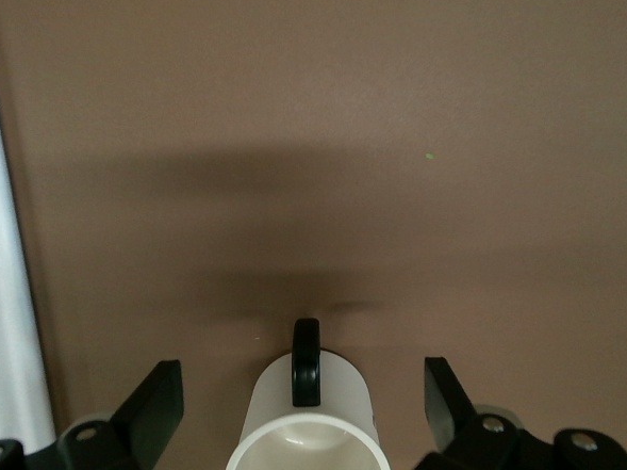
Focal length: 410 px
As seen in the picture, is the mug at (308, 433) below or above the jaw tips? below
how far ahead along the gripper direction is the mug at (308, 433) 133 mm
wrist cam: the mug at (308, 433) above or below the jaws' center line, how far 121 mm down
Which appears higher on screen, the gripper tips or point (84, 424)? the gripper tips
